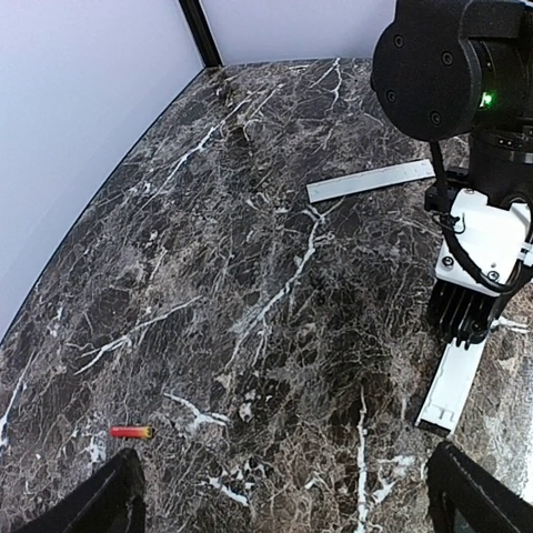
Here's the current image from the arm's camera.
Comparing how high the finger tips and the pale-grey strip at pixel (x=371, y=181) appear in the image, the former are lower.
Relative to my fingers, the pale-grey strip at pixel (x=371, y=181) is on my right.
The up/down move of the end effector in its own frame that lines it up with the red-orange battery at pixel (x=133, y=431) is 17.2 cm down.
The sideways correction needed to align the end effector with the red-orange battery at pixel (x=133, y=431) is 13.4 cm left.
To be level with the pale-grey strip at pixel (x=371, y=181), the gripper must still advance 36.0 cm.
